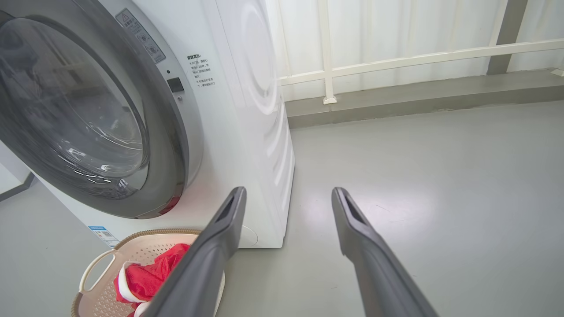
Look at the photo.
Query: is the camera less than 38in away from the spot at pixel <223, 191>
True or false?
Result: true
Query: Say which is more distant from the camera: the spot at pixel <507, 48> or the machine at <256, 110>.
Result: It would be the spot at pixel <507, 48>.
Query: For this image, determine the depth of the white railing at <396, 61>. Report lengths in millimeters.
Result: It's roughly 1132mm from the lens.
